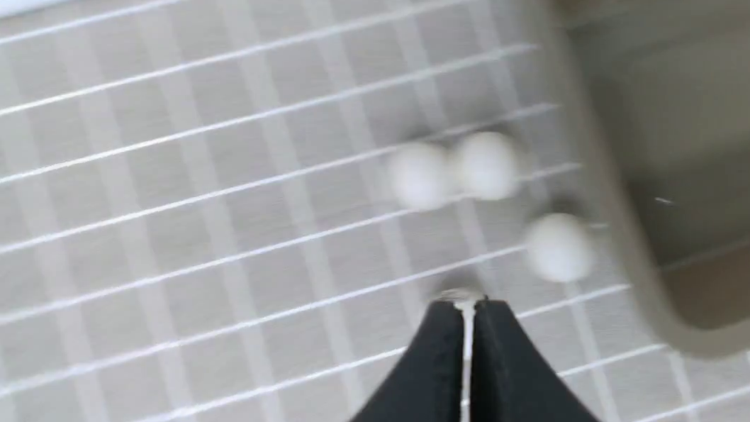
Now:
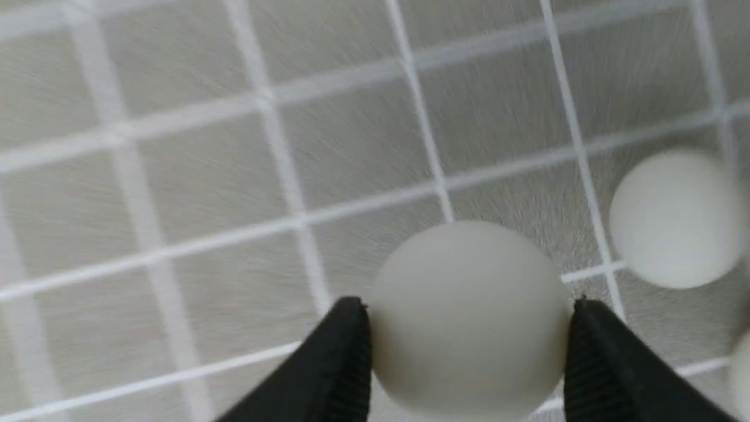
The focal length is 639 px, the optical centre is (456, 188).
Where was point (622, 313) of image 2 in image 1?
[476, 220]
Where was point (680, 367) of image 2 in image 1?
[504, 246]
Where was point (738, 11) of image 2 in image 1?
[525, 63]
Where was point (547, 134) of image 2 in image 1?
[431, 127]
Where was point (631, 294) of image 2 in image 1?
[477, 208]
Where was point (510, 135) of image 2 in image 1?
[411, 128]
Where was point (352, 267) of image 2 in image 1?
[331, 197]
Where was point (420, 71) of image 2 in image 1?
[364, 96]
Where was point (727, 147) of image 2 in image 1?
[523, 132]
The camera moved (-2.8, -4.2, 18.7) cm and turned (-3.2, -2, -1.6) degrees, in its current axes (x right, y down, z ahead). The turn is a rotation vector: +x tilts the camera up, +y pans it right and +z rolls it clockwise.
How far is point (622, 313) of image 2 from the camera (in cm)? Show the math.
Match in image 1: (476, 220)
Lens distortion: small
Without the rotation = (476, 220) rotated by (3.2, 2, 1.6) degrees = (498, 185)
Parallax in y = 185 − 313 = -128 px
Pixels from centre = 185 − 188 = -3 px
Depth = (focal length × move down − pixels from centre × move ahead) ÷ parallax = (639 × (-4.2) − (-3) × 18.7) ÷ (-128) = (-2683.8 − (-56.1)) ÷ (-128) = -2627.7 ÷ (-128) = 20.5 cm
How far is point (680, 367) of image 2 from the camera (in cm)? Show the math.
Match in image 1: (504, 246)
Lens distortion: small
Without the rotation = (504, 246) rotated by (3.2, 2, 1.6) degrees = (525, 212)
Parallax in x = 525 − 680 = -155 px
Pixels from centre = 525 − 456 = 69 px
Depth = (focal length × move right − pixels from centre × move ahead) ÷ parallax = (639 × (-2.8) − 69 × 18.7) ÷ (-155) = (-1789.2 − 1290.3) ÷ (-155) = -3079.5 ÷ (-155) = 19.9 cm
